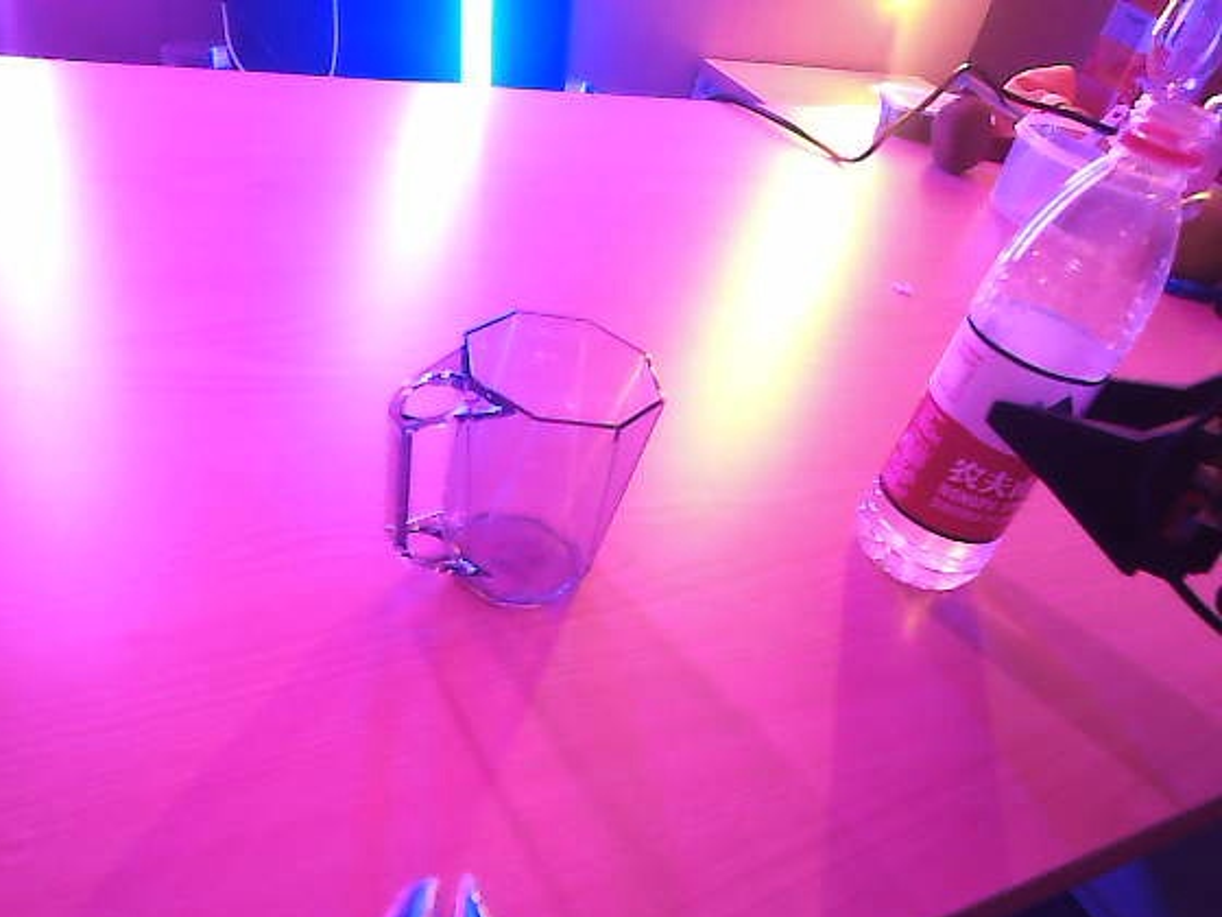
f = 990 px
Question: If every pixel's x is replaced by the image width minus x, which side of the bottle located at (1063,300) does the mug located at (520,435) land on, left or right?
Answer: Right

Question: When passing the mug over to the bottle located at (1063,300), does the object travel rightward in the photo?
Answer: Yes

